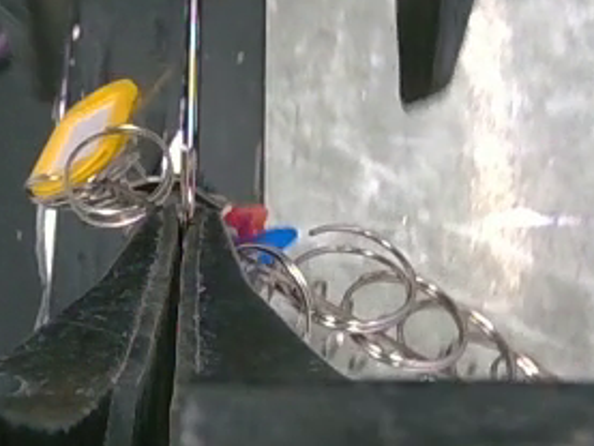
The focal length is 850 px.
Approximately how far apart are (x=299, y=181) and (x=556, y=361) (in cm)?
13.5

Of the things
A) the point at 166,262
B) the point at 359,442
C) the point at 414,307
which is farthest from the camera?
the point at 414,307

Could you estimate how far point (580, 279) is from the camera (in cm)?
38.4

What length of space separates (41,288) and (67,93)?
0.098m

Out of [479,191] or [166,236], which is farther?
[479,191]

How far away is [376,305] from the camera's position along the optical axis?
387 millimetres

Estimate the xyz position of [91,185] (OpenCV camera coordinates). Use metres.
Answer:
(-0.042, -0.008, 0.171)

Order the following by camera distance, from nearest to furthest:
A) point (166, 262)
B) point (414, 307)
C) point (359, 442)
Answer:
point (359, 442) < point (166, 262) < point (414, 307)

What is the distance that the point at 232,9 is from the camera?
16.64 inches

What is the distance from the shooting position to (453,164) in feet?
1.304

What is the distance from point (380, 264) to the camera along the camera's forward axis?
0.390 meters

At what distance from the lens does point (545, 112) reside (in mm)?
400

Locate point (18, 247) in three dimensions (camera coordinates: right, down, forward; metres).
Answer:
(-0.133, 0.012, 0.396)

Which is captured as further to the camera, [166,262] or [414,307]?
[414,307]

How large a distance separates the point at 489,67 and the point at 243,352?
0.345 m

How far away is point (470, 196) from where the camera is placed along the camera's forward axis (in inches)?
15.52

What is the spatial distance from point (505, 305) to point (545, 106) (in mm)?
95

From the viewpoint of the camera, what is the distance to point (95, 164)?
0.556 feet

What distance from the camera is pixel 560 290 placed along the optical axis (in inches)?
15.09

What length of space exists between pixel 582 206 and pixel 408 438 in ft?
1.235

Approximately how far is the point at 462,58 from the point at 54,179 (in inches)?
10.99

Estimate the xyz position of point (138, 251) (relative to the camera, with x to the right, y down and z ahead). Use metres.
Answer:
(-0.023, 0.004, 0.120)
